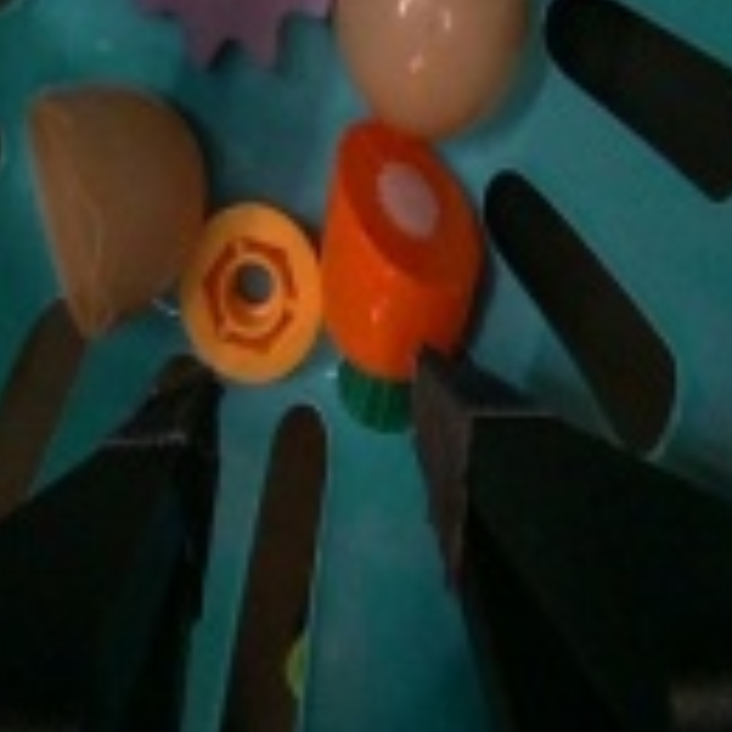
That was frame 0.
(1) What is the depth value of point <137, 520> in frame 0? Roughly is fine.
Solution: 94 millimetres
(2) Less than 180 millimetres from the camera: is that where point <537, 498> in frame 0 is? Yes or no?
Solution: yes
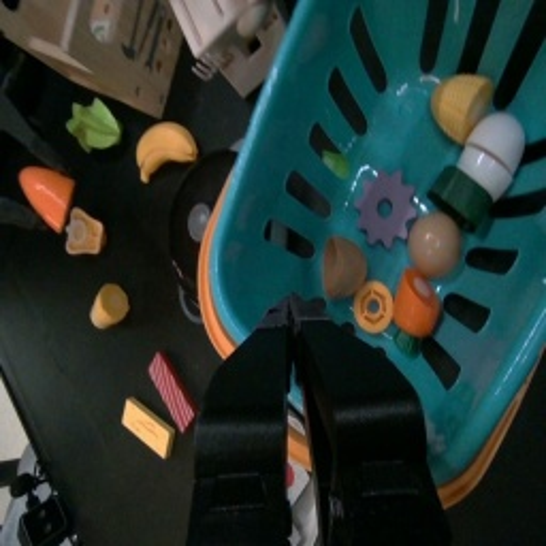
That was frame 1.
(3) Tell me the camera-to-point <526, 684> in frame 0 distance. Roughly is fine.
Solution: 117 millimetres
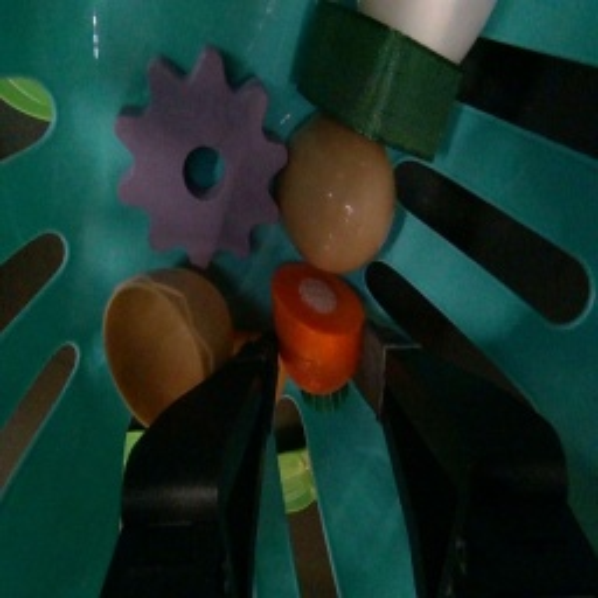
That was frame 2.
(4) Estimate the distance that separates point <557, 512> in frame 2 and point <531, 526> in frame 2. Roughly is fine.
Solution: 6 millimetres
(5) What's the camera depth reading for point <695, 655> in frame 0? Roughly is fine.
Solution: 77 millimetres
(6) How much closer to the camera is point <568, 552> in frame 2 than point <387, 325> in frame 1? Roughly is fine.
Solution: 213 millimetres
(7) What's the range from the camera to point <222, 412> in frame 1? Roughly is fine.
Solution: 73 millimetres
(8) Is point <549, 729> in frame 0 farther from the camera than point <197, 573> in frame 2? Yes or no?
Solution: yes
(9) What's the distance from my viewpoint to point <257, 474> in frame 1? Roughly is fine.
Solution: 71 millimetres
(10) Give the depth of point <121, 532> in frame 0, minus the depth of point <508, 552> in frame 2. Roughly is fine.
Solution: 26 millimetres
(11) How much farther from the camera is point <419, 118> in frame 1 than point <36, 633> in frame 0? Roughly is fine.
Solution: 220 millimetres
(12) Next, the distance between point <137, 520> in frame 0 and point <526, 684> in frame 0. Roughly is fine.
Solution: 53 millimetres
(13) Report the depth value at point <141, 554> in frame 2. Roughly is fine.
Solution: 68 millimetres
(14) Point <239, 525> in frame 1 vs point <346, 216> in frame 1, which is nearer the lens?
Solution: point <239, 525> in frame 1
